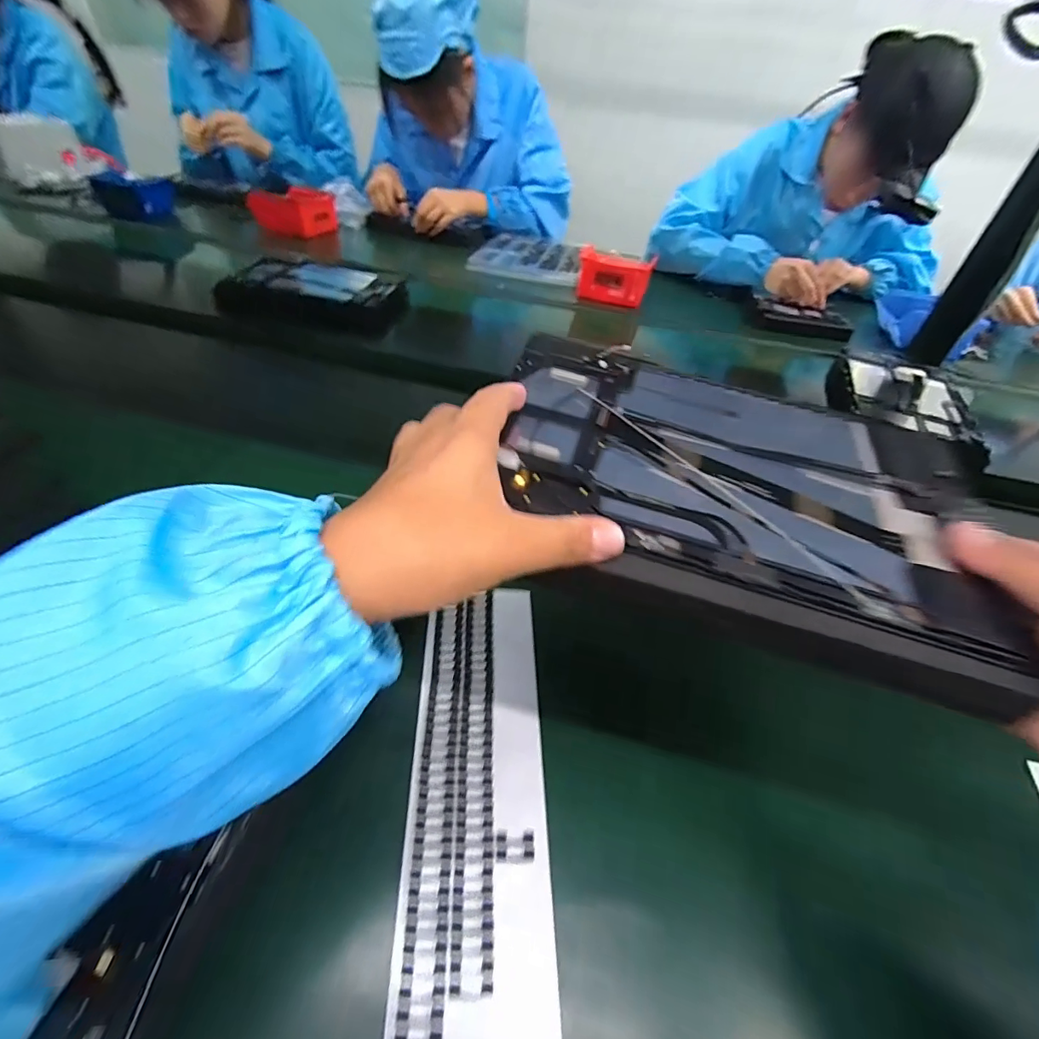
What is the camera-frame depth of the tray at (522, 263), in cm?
99.4
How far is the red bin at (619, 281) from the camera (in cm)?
86.4
